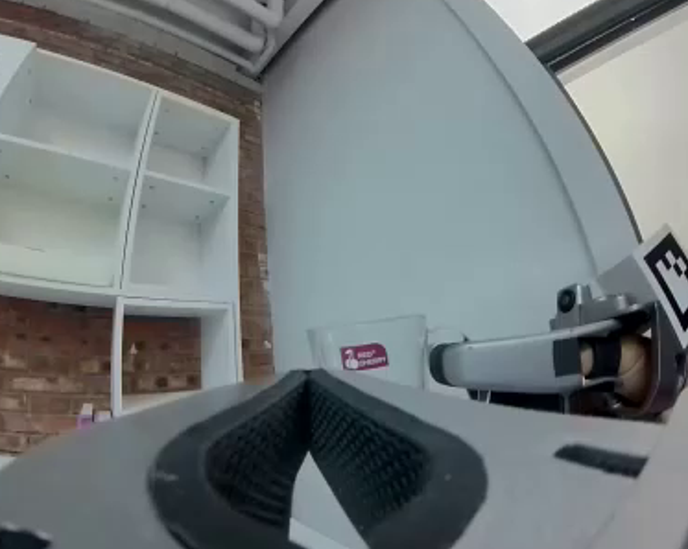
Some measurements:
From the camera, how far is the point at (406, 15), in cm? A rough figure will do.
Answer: The point at (406, 15) sits about 79 cm away.
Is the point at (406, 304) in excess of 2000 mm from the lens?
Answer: Nope
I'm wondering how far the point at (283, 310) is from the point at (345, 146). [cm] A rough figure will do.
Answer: It's about 69 cm.
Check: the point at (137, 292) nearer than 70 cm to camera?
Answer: Yep
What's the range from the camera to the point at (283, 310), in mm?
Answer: It's 1106 mm away.
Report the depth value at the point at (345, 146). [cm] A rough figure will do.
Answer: It's 96 cm away.
